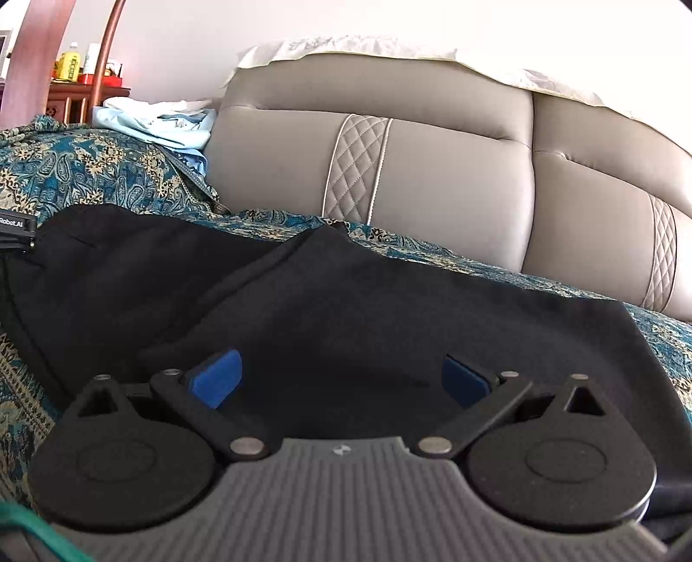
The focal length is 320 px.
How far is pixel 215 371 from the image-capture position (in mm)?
100

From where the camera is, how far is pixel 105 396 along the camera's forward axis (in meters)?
0.069

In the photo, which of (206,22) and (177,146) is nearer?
(177,146)

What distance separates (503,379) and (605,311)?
237mm

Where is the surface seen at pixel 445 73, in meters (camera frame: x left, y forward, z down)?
(-0.206, 0.543, -0.407)

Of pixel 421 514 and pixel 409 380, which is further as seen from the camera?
pixel 409 380

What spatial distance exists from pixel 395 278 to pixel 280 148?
1.464 feet

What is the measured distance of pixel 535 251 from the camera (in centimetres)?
52.1

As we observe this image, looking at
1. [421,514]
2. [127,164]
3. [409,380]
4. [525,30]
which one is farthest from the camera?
[525,30]

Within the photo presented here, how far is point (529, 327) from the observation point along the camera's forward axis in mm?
211

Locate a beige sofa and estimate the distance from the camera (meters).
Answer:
(433, 173), 0.529 meters

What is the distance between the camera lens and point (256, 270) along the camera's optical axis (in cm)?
23.1

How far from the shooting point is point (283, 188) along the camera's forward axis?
58.0cm

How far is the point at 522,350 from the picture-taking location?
0.614 ft

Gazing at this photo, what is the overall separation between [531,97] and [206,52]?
957 mm

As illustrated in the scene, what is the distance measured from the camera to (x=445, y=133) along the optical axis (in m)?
0.544

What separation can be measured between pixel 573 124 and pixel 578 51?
10.89 inches

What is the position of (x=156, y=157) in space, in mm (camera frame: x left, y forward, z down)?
(362, 522, -226)
